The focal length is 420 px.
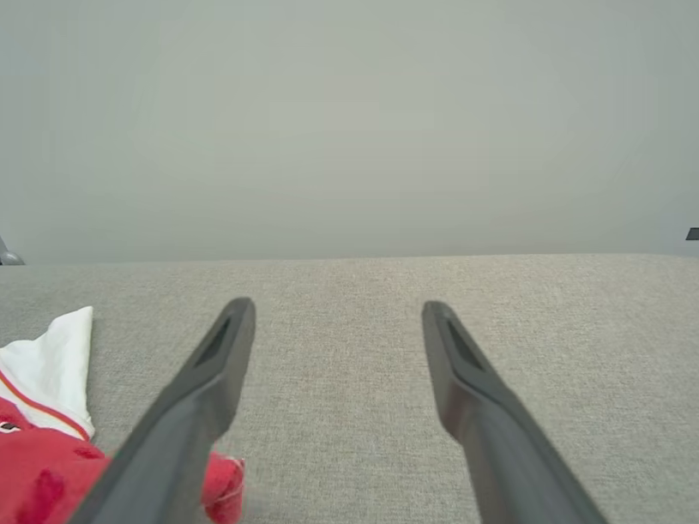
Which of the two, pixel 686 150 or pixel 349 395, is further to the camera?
pixel 686 150

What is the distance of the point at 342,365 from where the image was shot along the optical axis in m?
0.29

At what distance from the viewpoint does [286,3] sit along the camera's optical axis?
1.649 feet

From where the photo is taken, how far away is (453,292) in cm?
37.6

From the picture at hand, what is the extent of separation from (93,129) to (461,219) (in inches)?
22.26

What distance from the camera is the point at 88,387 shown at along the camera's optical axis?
28.3 cm

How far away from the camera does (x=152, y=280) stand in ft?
1.37

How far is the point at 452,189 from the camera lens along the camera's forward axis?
1.998ft

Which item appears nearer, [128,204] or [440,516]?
[440,516]

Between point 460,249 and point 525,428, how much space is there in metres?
0.60

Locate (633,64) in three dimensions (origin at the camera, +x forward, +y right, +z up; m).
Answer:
(0.509, 0.333, 0.231)

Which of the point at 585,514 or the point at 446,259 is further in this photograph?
the point at 446,259

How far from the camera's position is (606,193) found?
594 mm

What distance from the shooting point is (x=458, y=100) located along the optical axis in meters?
0.55

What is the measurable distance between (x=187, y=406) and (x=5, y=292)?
18.24 inches

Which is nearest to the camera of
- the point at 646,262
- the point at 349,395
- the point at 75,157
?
the point at 349,395

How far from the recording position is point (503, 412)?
7.6cm

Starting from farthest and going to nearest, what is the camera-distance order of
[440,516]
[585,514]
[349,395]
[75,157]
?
[75,157], [349,395], [440,516], [585,514]

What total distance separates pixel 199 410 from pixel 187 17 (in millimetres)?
582

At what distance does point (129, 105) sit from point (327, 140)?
0.29 m

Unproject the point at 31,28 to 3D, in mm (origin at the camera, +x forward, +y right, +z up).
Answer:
(540, -432, 319)

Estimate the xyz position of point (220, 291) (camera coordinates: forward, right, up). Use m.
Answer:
(0.389, -0.121, -0.028)

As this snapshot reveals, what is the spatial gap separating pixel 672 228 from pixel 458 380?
0.69 m
